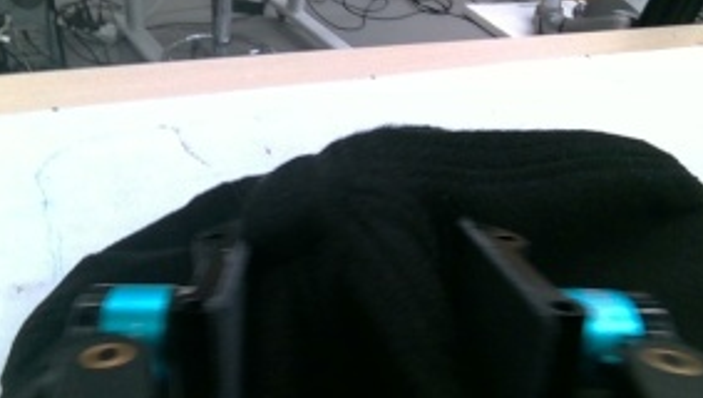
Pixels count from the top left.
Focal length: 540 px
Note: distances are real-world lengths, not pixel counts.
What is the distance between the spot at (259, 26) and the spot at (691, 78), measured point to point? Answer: roughly 164 cm
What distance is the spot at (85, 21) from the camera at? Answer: roughly 169 cm
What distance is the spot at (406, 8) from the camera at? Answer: roughly 233 cm
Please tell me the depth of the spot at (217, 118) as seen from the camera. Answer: roughly 31 cm
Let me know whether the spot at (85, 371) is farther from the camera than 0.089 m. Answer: no
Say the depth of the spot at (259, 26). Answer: roughly 192 cm
